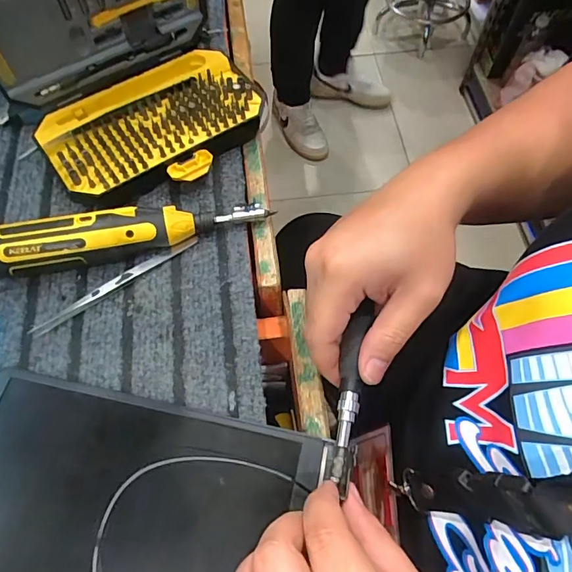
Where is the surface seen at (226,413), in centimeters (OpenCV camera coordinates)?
(-3.9, 8.4, 29.2)

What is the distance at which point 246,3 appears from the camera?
1.87 meters

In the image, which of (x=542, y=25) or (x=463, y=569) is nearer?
(x=463, y=569)

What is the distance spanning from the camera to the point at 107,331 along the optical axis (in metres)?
0.32

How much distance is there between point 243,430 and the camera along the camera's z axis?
282 mm

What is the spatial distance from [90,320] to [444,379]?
0.852 feet

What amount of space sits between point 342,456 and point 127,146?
29.3 centimetres

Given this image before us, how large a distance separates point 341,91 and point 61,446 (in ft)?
4.70

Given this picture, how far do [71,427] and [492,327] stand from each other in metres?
0.28

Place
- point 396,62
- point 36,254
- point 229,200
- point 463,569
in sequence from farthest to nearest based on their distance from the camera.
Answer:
point 396,62, point 229,200, point 36,254, point 463,569

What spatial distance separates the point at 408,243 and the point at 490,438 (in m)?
0.13

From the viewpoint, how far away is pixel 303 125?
1375 millimetres

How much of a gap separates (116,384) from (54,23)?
0.28 metres

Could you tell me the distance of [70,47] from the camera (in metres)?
0.36

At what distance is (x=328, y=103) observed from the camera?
148.1 centimetres

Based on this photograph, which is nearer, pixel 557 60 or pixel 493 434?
pixel 493 434

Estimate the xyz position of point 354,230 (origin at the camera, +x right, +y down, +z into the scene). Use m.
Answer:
(0.042, -0.034, 0.274)

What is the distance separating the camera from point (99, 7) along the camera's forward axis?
0.35m

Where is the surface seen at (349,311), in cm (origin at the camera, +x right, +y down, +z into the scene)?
(3.9, 1.6, 27.2)

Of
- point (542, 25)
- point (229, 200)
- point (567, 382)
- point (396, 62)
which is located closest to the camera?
point (567, 382)

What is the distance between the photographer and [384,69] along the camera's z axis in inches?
60.74

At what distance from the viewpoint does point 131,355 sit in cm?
31.1

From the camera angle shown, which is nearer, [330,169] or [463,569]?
[463,569]
